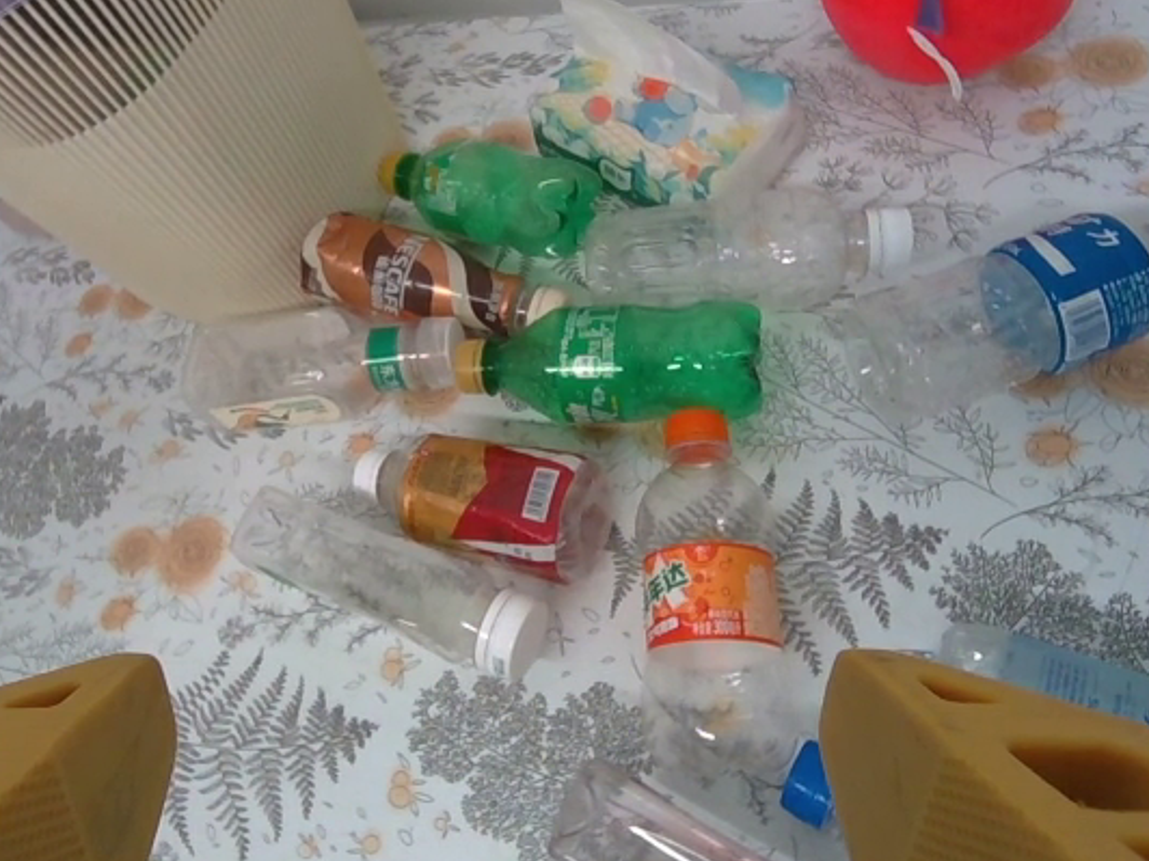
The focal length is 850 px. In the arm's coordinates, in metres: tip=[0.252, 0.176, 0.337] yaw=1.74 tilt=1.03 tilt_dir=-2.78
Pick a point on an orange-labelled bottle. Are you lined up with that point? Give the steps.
Orange-labelled bottle: at (707, 594)
Where the gripper would land if lowered straight down: (730, 838)
Offset right in the image: about 0.007 m, after correcting for the viewing angle (in raw pixels, the point is left of the landing spot)
Offset up in the image: about 0.087 m
Image right, in the arm's axes = (cos(yaw), sin(yaw)) = (cos(1.74), sin(1.74)) = (-0.168, 0.986)
Image up, in the arm's axes = (-sin(yaw), cos(yaw)) = (-0.986, -0.168)
Move = offset right * image right + offset up * image up = 0.007 * (-0.168, 0.986) + 0.087 * (-0.986, -0.168) = (-0.087, -0.008) m
New position = tip + move = (0.252, 0.176) + (-0.087, -0.008) = (0.165, 0.168) m
Length of the move = sqrt((-0.087)^2 + (-0.008)^2) = 0.087 m
Lined up (within 0.02 m)? 0.087 >= 0.02, so no
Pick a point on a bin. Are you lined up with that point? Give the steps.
Bin: at (124, 87)
Where the gripper would land if lowered straight down: (730, 838)
Offset right in the image: about -0.215 m
Offset up in the image: about 0.305 m
Image right, in the arm's axes = (cos(yaw), sin(yaw)) = (cos(1.74), sin(1.74)) = (-0.168, 0.986)
Image up, in the arm's axes = (-sin(yaw), cos(yaw)) = (-0.986, -0.168)
Move = offset right * image right + offset up * image up = -0.215 * (-0.168, 0.986) + 0.305 * (-0.986, -0.168) = (-0.265, -0.263) m
New position = tip + move = (0.252, 0.176) + (-0.265, -0.263) = (-0.013, -0.087) m
Length of the move = sqrt((-0.265)^2 + (-0.263)^2) = 0.373 m
Lined up (within 0.02 m)? 0.373 >= 0.02, so no
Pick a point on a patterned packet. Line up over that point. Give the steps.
Patterned packet: at (664, 108)
Where the gripper would land if lowered straight down: (730, 838)
Offset right in the image: about 0.021 m, after correcting for the viewing angle (in raw pixels, the point is left of the landing spot)
Offset up in the image: about 0.364 m
Image right, in the arm's axes = (cos(yaw), sin(yaw)) = (cos(1.74), sin(1.74)) = (-0.168, 0.986)
Image up, in the arm's axes = (-sin(yaw), cos(yaw)) = (-0.986, -0.168)
Move = offset right * image right + offset up * image up = 0.021 * (-0.168, 0.986) + 0.364 * (-0.986, -0.168) = (-0.362, -0.040) m
New position = tip + move = (0.252, 0.176) + (-0.362, -0.040) = (-0.110, 0.136) m
Length of the move = sqrt((-0.362)^2 + (-0.040)^2) = 0.364 m
Lined up already (within 0.02 m)? 0.364 >= 0.02, so no
